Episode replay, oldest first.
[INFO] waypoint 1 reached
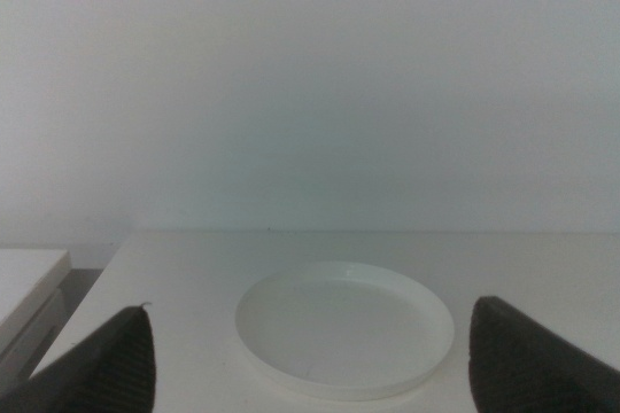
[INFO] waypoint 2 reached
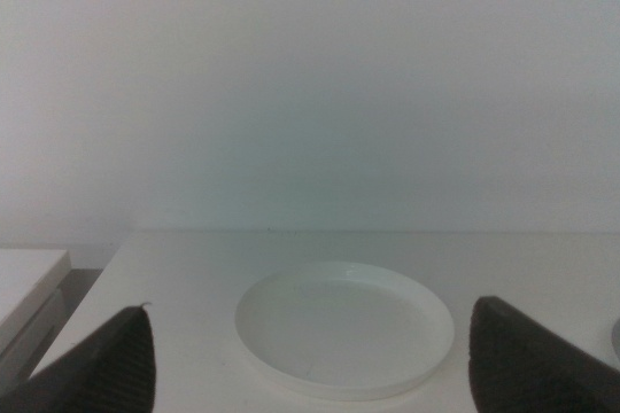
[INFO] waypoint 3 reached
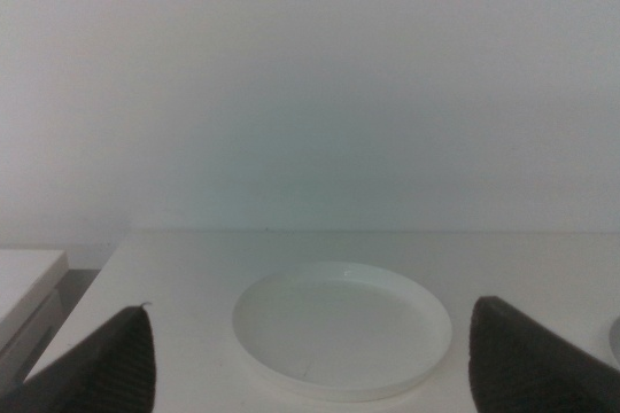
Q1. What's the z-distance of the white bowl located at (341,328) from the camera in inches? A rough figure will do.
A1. 18 inches, roughly.

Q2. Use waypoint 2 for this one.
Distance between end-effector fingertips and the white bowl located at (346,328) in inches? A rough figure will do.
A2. roughly 14 inches

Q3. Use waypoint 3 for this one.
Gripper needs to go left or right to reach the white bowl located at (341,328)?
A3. Right, judging by the image.

